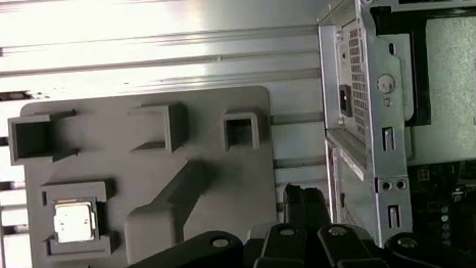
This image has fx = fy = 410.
Prompt: I'd like to know the width of the cpu. Measure in cm. Digits only.
Response: 3.5

Prompt: Depth of the grey fixture plate from the viewer? Measure in cm. Digits only.
Response: 36.0

Prompt: Distance between the grey fixture plate near x=218, y=161 and the cpu near x=75, y=222 please
Measure in cm. Digits only.
Response: 13.0

